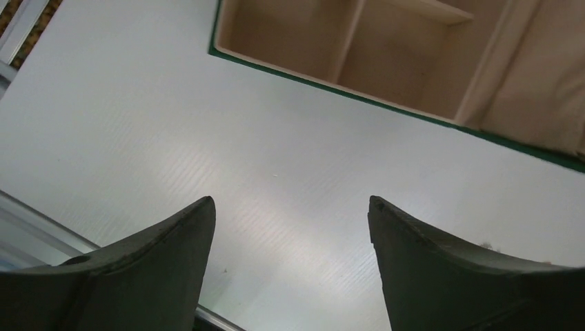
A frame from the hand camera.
1. Range to pixel column 231, row 225 in inches? Leave out the unit.
11.0
2. How far away does pixel column 107, row 169 sit from the point where this was shot in inches? Leave out the unit.
9.9
3. Determine whether pixel column 354, row 196 or pixel column 300, row 28 is closer to the camera.
pixel column 300, row 28
